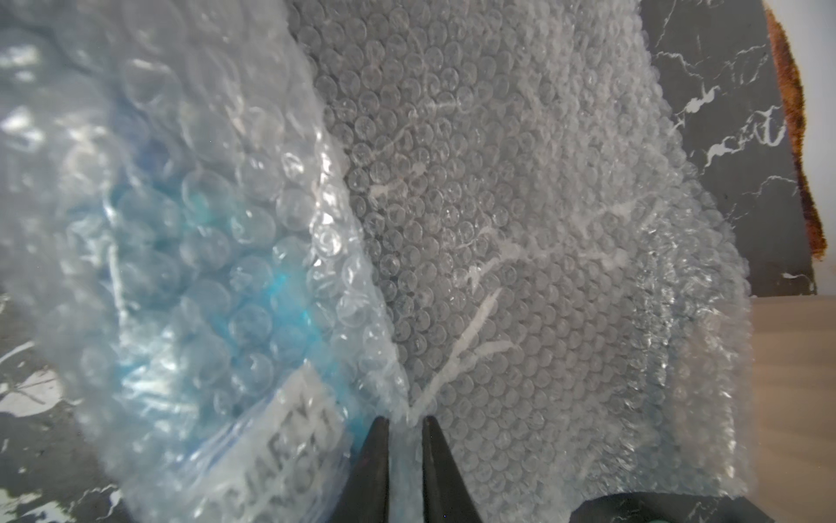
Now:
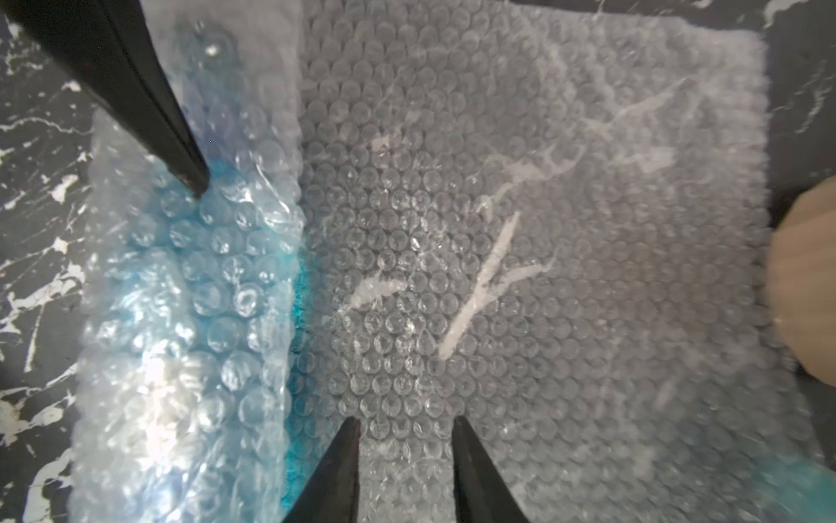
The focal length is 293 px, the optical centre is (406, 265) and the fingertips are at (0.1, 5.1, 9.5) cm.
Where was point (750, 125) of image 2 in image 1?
[686, 243]
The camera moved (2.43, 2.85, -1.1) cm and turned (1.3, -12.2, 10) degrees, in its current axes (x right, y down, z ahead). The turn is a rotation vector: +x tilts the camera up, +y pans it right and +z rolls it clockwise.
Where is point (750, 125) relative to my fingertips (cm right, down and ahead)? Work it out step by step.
Match in image 1: (686, 243)
Lens distortion: small
Without the rotation = (686, 243) rotated by (-1.3, 12.2, -10) degrees = (826, 176)
Shift in x = 826 - 750 = 76 px
Pixels from centre = 826 - 406 = 420 px
Depth = (focal length * move right - pixels from centre * move ahead) / shift = (293 * 2.43 - 420 * (-1.1)) / 76 = (711.99 - (-462)) / 76 = 1173.99 / 76 = 15.4 cm
Right of the camera ~ 18.1 cm
Down from the camera ~ -6.9 cm
From the fingertips = (right, down, depth) - fingertips = (18.1, -6.9, 15.4) - (0.1, 5.1, 9.5) = (18.0, -12.0, 5.9) cm
Between the fingers? no
